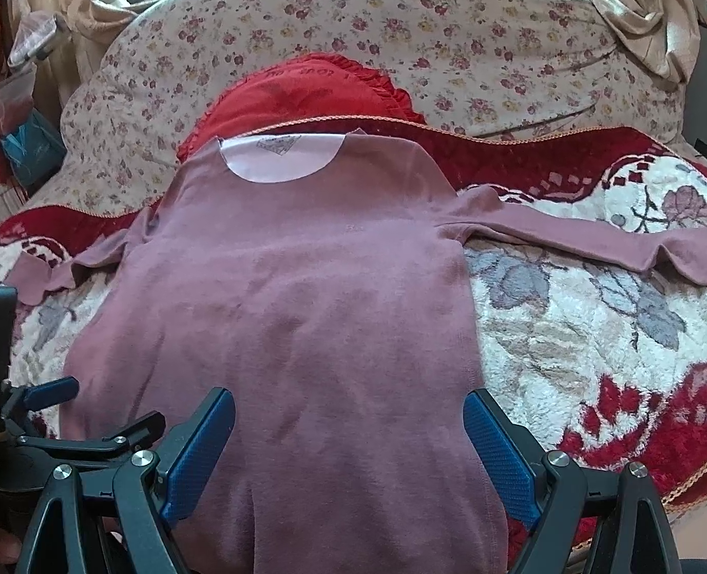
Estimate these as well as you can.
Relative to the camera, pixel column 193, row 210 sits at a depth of 0.352 metres.
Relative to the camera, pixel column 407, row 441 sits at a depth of 0.167 metres.
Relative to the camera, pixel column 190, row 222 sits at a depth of 0.340 metres.
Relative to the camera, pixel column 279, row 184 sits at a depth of 0.361 metres.
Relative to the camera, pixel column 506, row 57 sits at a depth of 0.439 metres.
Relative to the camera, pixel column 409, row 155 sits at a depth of 0.365 metres.
